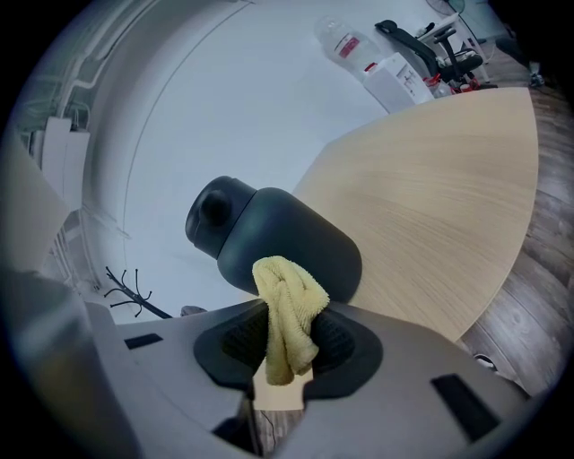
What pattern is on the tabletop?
Light wood grain
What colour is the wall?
White
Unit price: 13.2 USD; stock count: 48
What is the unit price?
The unit price is 13.2 USD.
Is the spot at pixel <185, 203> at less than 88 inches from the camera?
yes
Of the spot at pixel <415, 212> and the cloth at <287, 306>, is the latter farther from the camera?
no
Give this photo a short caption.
Gripper holding a cloth near a dark bottle
